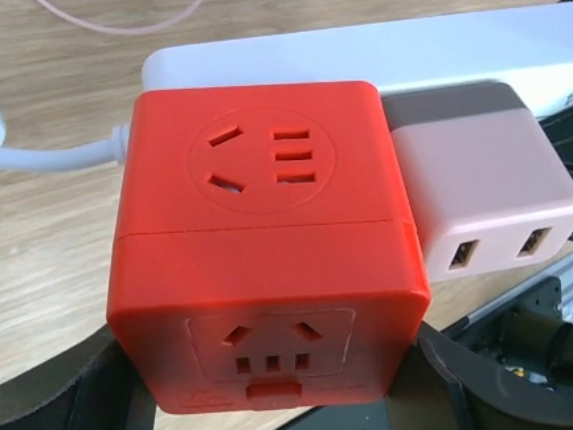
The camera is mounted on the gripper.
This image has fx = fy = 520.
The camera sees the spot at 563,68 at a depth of 14.3 cm.
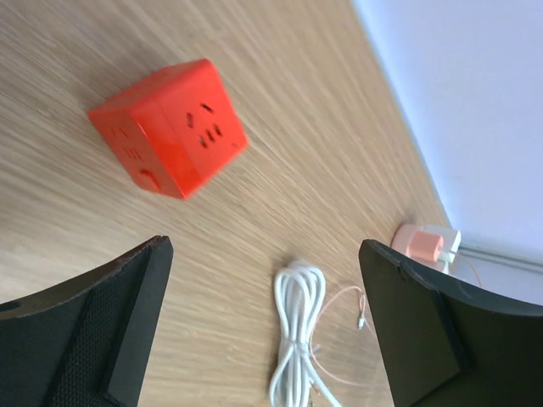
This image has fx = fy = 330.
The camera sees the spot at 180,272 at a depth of 26.5 cm.
